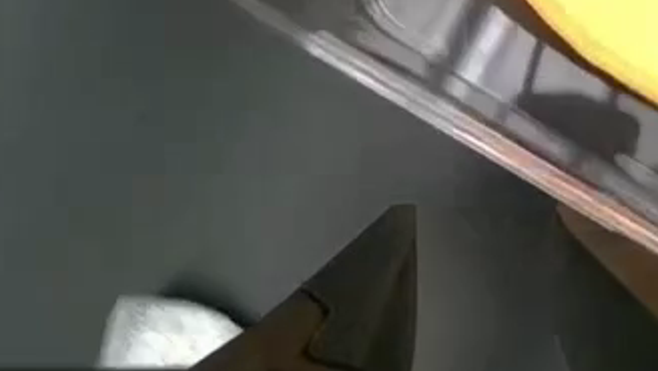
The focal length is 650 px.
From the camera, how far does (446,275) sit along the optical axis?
0.211 meters

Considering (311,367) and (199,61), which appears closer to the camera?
(311,367)

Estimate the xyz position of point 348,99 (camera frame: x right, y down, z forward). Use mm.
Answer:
(7, -29, 217)

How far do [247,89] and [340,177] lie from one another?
4.5cm

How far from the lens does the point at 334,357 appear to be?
0.201ft

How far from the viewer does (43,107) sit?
25.2cm

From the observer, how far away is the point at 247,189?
0.230m

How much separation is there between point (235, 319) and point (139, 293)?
3.7 cm

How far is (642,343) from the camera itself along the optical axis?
68mm

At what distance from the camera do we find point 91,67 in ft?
0.805

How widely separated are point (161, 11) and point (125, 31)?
0.015m

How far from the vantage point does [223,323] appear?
0.743 feet

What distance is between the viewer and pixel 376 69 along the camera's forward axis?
21.3 centimetres

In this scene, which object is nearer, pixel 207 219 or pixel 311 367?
pixel 311 367

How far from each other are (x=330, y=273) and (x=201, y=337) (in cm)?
15.2

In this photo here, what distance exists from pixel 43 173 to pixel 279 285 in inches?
3.87

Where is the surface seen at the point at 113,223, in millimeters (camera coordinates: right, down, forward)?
(-75, 13, 246)

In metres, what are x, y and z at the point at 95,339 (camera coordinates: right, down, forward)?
(-0.081, 0.054, 0.250)

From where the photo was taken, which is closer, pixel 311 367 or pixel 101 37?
pixel 311 367

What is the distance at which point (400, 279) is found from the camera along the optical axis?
0.081 metres

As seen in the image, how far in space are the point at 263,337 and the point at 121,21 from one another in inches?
7.91
